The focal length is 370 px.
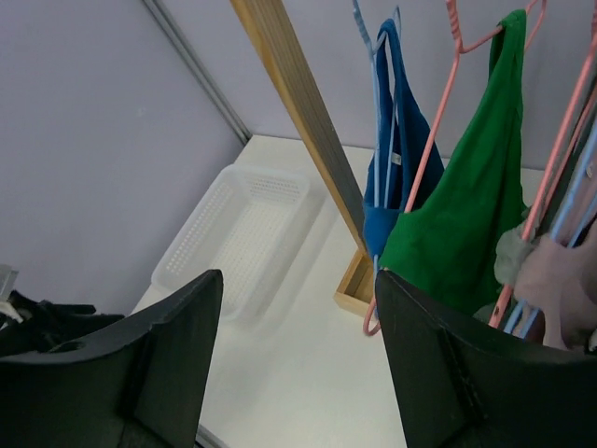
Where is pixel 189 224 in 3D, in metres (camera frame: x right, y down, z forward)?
(-0.260, -0.008, 0.845)

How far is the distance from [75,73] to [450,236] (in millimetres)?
774

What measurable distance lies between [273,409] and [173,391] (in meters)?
0.624

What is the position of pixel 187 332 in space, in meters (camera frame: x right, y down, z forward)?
(-0.032, 0.029, 0.101)

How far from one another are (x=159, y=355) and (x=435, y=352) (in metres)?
0.063

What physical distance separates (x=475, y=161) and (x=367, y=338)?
1.356ft

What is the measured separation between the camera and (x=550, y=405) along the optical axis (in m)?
0.050

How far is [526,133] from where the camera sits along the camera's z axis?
0.651m

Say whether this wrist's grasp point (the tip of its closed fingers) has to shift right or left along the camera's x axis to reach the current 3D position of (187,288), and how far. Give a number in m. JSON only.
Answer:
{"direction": "left", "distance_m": 0.036}

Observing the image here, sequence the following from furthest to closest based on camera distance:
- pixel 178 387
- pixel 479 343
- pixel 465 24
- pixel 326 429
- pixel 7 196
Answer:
1. pixel 7 196
2. pixel 326 429
3. pixel 465 24
4. pixel 178 387
5. pixel 479 343

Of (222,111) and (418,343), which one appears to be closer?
(418,343)

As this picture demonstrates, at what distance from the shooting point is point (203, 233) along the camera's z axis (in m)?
0.874

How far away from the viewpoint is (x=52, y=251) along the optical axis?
2.519 ft

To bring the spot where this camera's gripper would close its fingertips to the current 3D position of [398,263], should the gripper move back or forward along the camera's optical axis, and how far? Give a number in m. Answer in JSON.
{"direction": "forward", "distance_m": 0.130}

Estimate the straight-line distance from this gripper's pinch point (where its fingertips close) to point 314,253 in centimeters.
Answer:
64.7

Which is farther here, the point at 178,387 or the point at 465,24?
the point at 465,24

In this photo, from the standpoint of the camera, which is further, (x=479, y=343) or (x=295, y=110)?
(x=295, y=110)

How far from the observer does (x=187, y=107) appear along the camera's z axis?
0.949m

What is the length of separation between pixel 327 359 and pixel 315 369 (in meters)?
0.027

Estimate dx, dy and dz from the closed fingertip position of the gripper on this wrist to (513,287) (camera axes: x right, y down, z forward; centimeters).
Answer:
(14.4, 2.1, 9.5)

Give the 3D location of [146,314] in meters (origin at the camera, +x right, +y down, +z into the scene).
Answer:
(-0.041, 0.023, 0.096)

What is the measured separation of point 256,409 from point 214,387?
0.105 meters

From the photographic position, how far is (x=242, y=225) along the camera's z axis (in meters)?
0.916

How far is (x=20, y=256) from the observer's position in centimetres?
72.2

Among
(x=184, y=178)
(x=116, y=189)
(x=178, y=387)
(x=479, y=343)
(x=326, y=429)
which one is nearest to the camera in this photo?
(x=479, y=343)

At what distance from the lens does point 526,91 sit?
0.581 m

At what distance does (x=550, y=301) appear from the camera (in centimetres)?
21.1
